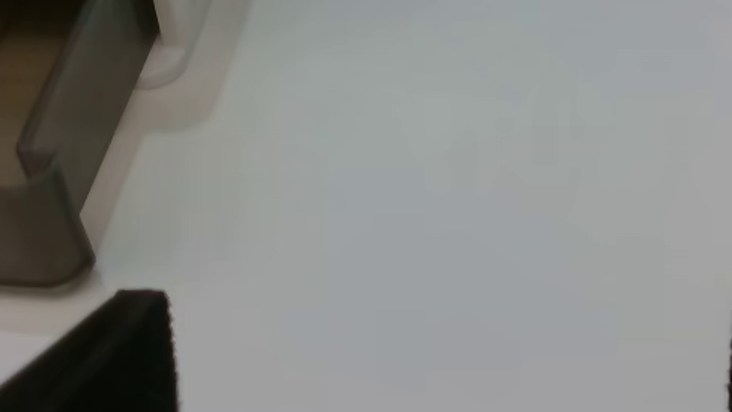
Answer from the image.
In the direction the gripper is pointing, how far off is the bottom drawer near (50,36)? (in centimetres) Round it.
35cm more.
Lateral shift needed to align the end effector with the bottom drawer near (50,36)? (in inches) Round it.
That's 8in left.
